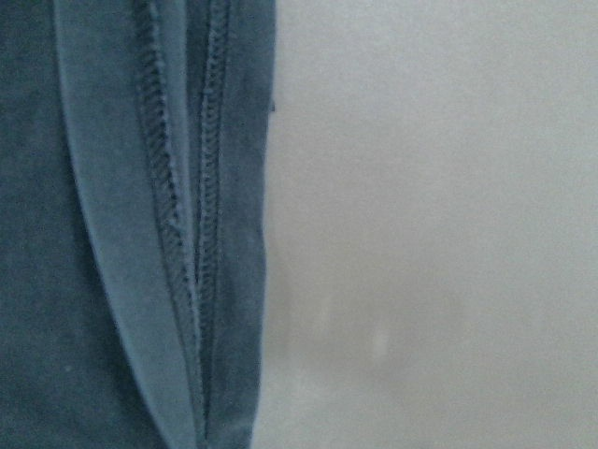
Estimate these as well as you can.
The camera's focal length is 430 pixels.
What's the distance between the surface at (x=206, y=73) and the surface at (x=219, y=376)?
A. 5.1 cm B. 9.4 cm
B.

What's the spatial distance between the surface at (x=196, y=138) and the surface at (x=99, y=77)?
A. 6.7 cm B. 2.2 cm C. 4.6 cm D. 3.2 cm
D.

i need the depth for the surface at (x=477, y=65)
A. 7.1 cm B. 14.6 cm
B.

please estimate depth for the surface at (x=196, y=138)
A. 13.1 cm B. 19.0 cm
A.

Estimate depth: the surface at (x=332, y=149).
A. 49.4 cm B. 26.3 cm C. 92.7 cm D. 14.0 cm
D.

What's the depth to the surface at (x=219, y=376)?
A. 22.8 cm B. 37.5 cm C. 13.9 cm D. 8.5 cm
C.

